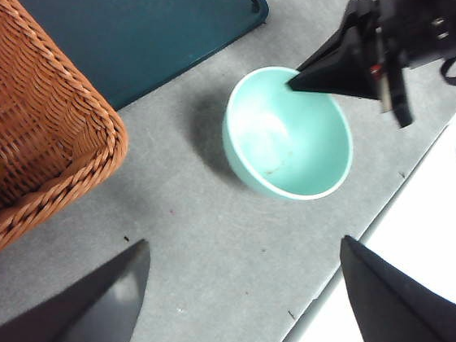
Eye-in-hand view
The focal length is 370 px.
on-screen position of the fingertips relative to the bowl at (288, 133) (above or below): below
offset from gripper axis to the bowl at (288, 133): 4 centimetres to the right; 4 centimetres down
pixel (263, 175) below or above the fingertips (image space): above
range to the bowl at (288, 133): 38 centimetres
